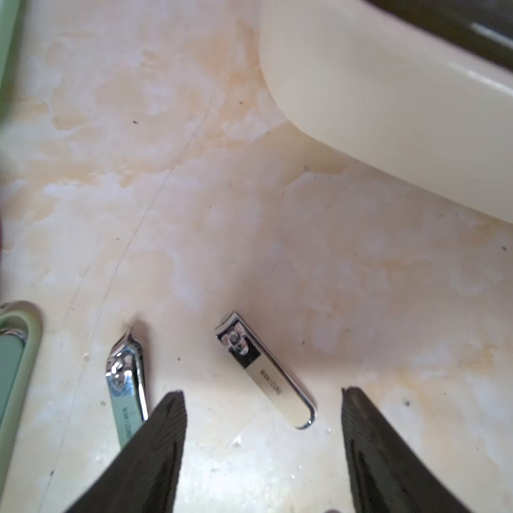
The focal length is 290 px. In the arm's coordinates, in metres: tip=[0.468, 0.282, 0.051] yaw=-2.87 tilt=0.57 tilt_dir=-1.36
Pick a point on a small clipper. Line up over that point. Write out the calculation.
Small clipper: pixel (238, 339)
Where the gripper would land: (255, 381)
Gap right in the picture ≈ -0.008 m
Gap up in the picture ≈ 0.018 m
Picture right, in the arm's axes = (cos(yaw), sin(yaw)) = (cos(-2.87), sin(-2.87)) = (-0.963, -0.268)
Picture up, in the arm's axes = (-sin(yaw), cos(yaw)) = (0.268, -0.963)
Move = gap right × picture right + gap up × picture up = -0.008 × (-0.963, -0.268) + 0.018 × (0.268, -0.963) = (0.013, -0.015) m
Target = tip + move = (0.468, 0.282) + (0.013, -0.015) = (0.481, 0.267) m
Distance to move = √(0.013² + (-0.015)²) = 0.01985 m
Lined up before the move (within 0.02 m)? 0.01985 < 0.02, so yes
